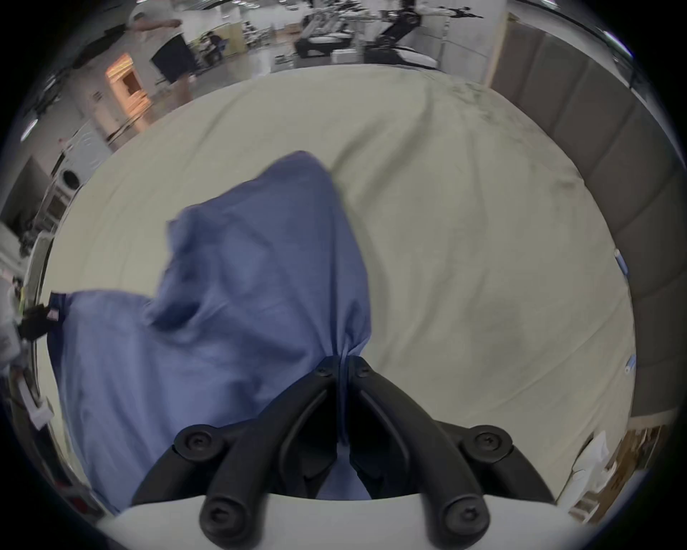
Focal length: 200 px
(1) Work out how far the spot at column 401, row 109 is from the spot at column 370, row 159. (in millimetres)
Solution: 151 millimetres or so.
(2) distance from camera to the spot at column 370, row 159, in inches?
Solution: Depth: 7.0 inches.
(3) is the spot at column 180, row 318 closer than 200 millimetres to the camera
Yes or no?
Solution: yes
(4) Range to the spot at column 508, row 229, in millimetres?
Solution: The spot at column 508, row 229 sits about 151 millimetres away.
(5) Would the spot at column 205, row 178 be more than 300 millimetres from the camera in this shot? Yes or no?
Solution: no
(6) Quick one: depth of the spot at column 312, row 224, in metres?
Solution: Looks like 0.139 metres.
